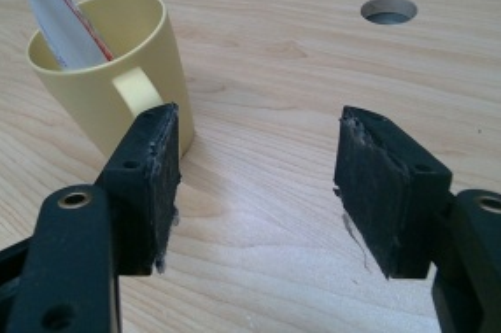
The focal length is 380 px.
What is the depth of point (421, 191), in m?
0.072
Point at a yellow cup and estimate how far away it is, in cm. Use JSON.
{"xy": [107, 92], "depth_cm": 20.3}
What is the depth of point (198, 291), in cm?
20.7
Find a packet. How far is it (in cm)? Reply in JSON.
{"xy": [74, 39], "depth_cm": 18.5}
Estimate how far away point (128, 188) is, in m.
0.073
